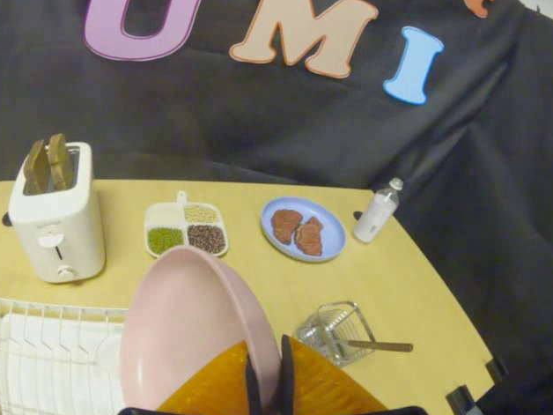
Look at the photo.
Input: distance camera the white toaster at (58, 223)
Use centimeters.
Output: around 32.7 cm
Input: Distance from camera: which is greater, pixel (305, 240) or the wooden-handled spoon at (379, 345)?
Output: pixel (305, 240)
Input: Can you tell me which is farther away, the small white bottle at (377, 211) or pixel (504, 164)?
Output: pixel (504, 164)
Input: Camera-to-pixel (465, 156) range in centimeters?
Output: around 104.0 cm
Input: Estimate how far from the lens pixel (268, 294) is. Use centimeters.
Output: around 52.9 cm
Input: Which would the camera see as farther away: pixel (210, 158) or pixel (41, 331)?
Output: pixel (210, 158)
